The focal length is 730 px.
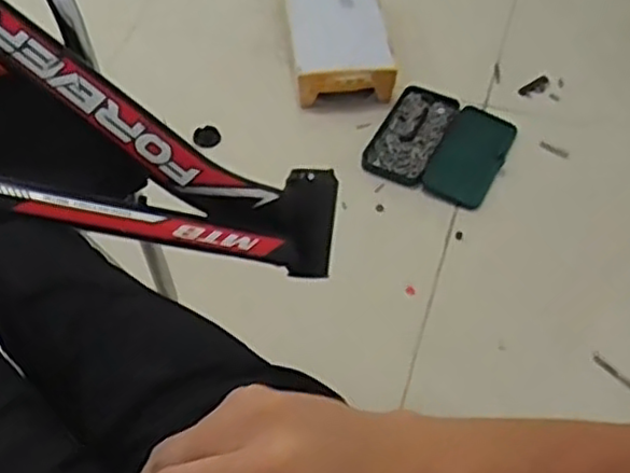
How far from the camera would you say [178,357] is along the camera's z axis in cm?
54.8

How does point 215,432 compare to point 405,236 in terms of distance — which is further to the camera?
point 405,236

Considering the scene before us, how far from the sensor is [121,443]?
517 millimetres

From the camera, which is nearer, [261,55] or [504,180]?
[504,180]

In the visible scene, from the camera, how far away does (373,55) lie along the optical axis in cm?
148.7

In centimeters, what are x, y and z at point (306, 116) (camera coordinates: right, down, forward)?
(-2.2, -23.6, 152.6)

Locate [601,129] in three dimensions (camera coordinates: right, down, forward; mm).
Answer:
(544, -195, 1495)

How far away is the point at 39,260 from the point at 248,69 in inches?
41.39

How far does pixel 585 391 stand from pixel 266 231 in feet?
2.126

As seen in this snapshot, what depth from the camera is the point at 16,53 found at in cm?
72.0

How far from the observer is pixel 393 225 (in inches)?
53.09

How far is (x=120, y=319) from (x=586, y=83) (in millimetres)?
1270

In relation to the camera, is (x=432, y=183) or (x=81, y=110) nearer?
(x=81, y=110)

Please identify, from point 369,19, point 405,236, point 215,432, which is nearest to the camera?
point 215,432

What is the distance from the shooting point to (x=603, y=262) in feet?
4.366

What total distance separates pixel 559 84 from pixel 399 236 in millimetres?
509

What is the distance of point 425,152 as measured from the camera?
4.762 feet

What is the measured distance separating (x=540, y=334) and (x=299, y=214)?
57.0cm

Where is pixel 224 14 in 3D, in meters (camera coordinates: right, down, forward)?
(-0.212, -0.499, 1.736)

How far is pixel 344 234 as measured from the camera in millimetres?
1340

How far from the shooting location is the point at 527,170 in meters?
1.432

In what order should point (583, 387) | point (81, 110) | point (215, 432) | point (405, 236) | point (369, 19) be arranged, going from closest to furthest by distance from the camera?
1. point (215, 432)
2. point (81, 110)
3. point (583, 387)
4. point (405, 236)
5. point (369, 19)

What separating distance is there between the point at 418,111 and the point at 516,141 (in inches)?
7.71
